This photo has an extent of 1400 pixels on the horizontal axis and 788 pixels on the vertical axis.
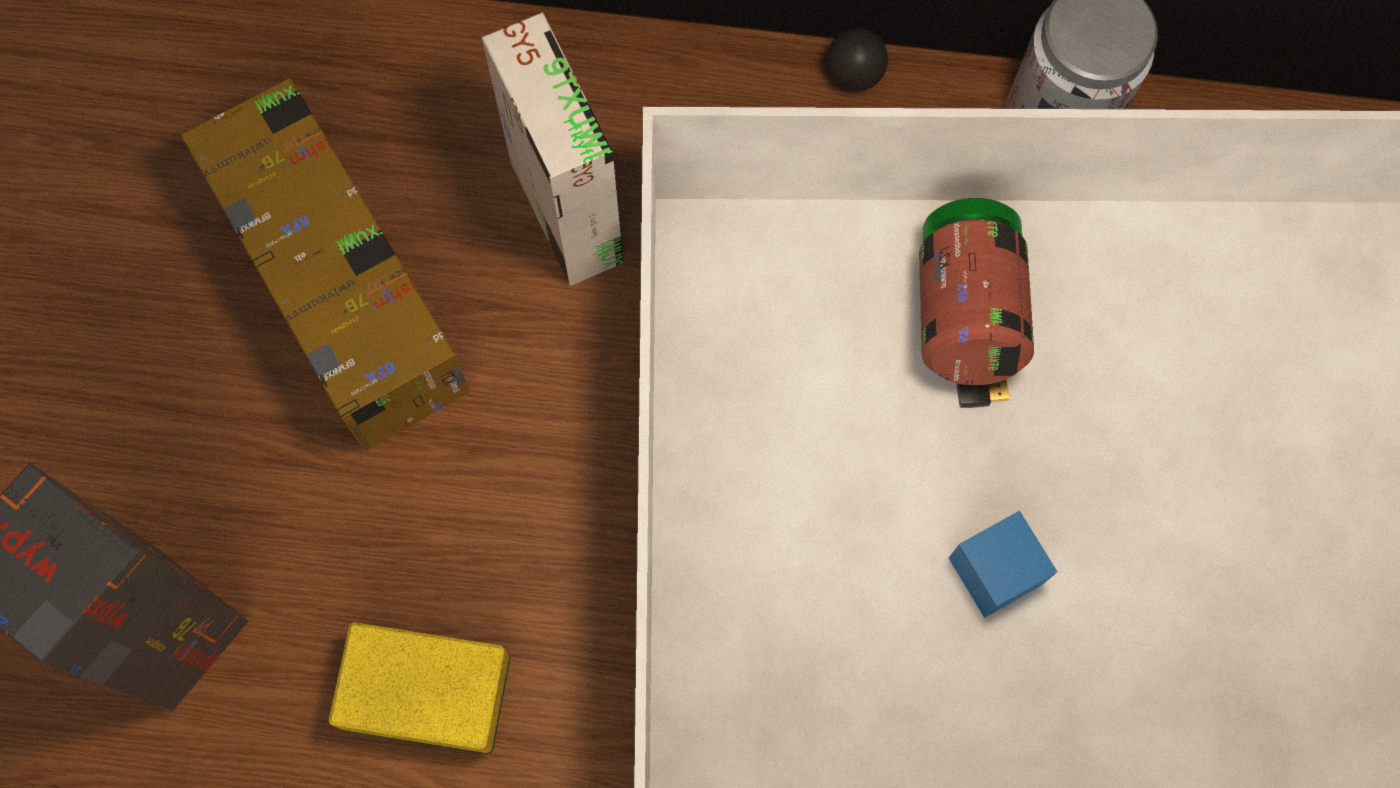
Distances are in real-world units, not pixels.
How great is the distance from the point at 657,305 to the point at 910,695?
281 mm

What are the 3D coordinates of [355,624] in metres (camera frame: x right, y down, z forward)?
(-0.194, 0.130, 0.937)

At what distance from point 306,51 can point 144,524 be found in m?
0.32

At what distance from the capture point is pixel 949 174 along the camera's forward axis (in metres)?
1.01

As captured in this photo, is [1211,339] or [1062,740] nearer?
[1062,740]

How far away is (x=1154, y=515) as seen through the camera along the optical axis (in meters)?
0.99

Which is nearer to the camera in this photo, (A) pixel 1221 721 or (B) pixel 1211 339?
(A) pixel 1221 721

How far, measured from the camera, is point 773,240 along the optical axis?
1043 millimetres

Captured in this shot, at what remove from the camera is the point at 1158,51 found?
3.974 feet

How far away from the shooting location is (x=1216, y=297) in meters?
1.03

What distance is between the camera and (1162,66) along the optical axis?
1231 millimetres

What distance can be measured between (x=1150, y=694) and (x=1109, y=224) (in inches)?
11.57

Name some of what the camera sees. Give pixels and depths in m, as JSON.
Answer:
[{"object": "box", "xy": [327, 264], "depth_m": 0.960}]

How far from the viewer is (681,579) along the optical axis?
3.213 ft

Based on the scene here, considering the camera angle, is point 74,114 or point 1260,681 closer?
point 1260,681

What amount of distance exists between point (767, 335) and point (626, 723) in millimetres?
250

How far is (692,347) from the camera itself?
3.351ft

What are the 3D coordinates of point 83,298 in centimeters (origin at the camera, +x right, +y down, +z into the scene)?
(-38.3, -5.9, 103.0)
